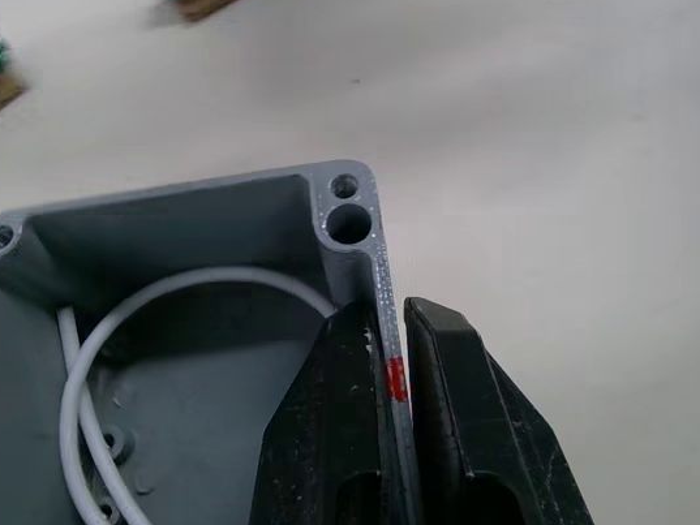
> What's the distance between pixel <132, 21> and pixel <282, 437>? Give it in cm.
roughly 16.5 centimetres
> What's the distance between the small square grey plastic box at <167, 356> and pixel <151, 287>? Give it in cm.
roughly 1.6 centimetres
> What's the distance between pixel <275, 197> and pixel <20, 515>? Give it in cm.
roughly 7.0 centimetres
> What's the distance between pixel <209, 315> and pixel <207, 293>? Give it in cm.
roughly 0.5 centimetres
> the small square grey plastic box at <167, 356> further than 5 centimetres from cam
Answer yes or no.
yes
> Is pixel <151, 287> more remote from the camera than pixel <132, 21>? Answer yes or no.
no
